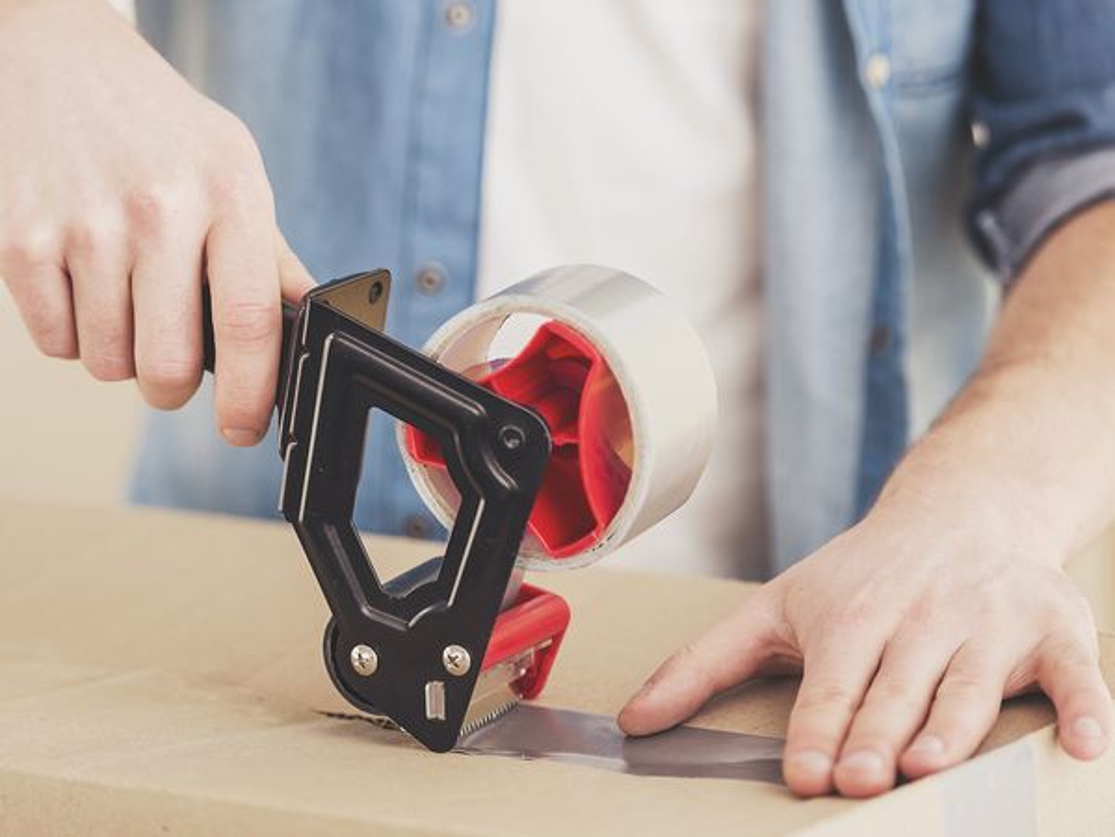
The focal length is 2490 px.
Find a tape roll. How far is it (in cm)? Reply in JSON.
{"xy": [588, 406], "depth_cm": 79.5}
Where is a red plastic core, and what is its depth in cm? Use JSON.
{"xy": [573, 434], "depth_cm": 82.2}
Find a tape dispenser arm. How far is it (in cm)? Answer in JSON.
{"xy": [441, 596], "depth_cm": 81.5}
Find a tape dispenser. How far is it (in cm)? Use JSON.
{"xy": [482, 475], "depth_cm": 79.6}
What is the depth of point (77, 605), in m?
1.005
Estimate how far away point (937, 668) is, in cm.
82.1
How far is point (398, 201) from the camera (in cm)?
115.9
